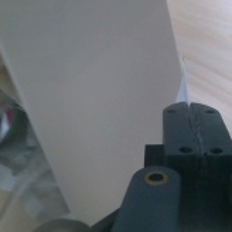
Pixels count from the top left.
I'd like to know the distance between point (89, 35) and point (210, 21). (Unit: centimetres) 24 centimeters
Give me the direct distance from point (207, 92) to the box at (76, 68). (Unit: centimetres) 17 centimeters
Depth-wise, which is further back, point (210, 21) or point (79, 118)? point (210, 21)
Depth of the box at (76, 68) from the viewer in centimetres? 15 centimeters
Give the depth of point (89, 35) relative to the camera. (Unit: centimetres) 14 centimeters
